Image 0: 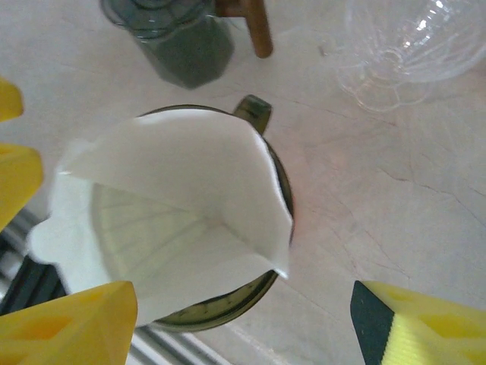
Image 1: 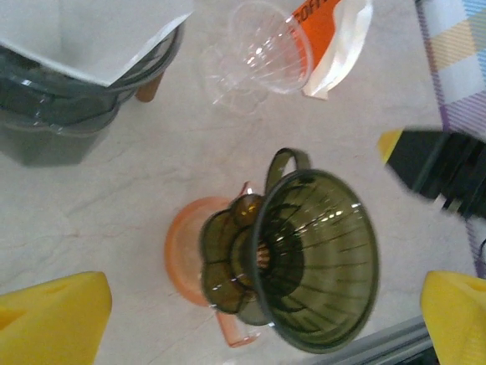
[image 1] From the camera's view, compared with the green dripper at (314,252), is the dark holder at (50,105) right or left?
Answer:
Left.
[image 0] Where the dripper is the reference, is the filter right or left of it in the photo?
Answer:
Left.
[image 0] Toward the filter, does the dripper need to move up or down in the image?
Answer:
Down.
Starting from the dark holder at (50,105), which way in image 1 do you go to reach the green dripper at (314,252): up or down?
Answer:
Down.
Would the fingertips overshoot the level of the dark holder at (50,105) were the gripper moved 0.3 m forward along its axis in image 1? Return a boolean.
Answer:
True
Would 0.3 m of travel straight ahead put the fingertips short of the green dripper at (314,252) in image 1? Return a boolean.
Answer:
False
